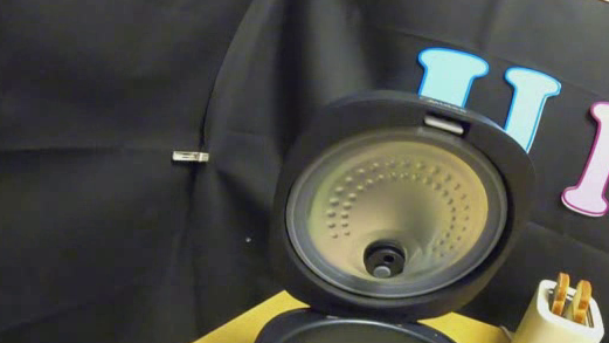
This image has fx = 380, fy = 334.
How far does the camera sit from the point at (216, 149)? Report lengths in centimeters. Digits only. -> 99.9
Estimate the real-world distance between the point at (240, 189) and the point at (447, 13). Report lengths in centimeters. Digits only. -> 72.3
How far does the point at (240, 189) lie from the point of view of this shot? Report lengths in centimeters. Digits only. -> 98.4
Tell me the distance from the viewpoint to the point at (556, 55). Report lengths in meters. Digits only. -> 0.696
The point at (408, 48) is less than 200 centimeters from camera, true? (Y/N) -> Y.
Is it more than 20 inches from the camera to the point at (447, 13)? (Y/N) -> Y.
